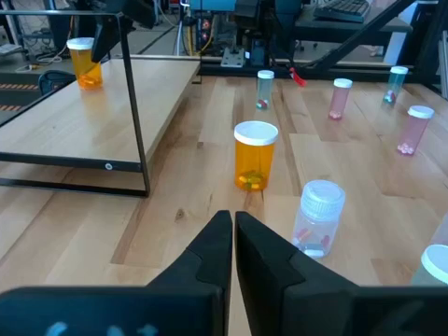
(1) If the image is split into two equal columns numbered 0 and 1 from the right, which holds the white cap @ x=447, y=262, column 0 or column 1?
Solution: column 0
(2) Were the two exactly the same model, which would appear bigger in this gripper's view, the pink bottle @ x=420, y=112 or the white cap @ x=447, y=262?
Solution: the white cap
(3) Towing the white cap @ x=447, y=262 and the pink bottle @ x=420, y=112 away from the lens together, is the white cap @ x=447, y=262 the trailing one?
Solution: yes
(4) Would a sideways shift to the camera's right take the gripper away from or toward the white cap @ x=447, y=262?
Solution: toward
